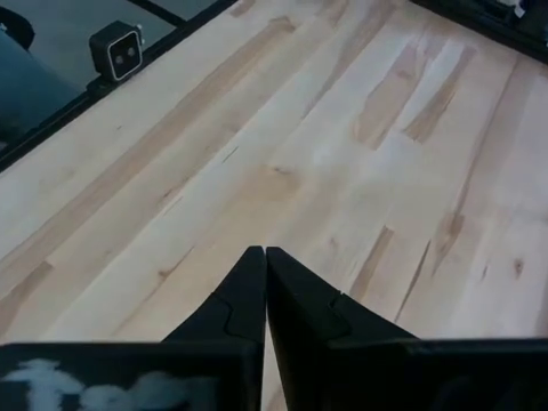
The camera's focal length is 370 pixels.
Given the surface at (361, 50) and the surface at (38, 333), return the one farther from the camera. -> surface at (361, 50)
Measured from the camera, is the surface at (63, 296) farther than the surface at (391, 40)? Yes or no? -> no
What's the length of the vector from the surface at (63, 296) to the surface at (361, 50)? (Unit: meters) Digits only. -> 0.466
For the surface at (515, 193) and the surface at (303, 306), which is farther from the camera? -> surface at (515, 193)
Tell me how far into the scene the surface at (388, 263) sits, measured from the camera. (Unit: meters) Digits only. -> 0.351
what's the real distance the surface at (303, 306) to the surface at (388, 263)
(Unit: meters) Digits only. -> 0.299
How far do you reckon the surface at (391, 40) is from the surface at (515, 193)? (Unit: meters) Digits only. -> 0.266
